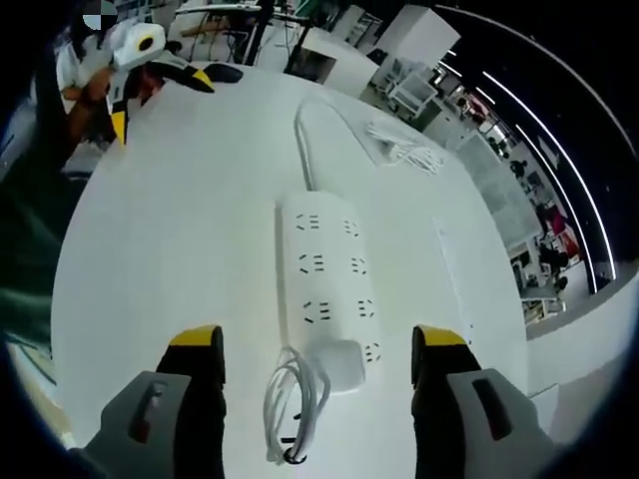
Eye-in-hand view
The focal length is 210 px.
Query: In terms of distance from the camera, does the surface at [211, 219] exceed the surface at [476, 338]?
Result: no
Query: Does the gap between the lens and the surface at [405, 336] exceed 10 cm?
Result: yes
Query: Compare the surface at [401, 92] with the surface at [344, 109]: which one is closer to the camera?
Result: the surface at [344, 109]
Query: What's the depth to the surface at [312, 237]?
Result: 20.6 cm
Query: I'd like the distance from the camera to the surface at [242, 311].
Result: 17.0 cm
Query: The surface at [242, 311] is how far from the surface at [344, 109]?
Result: 51.5 cm
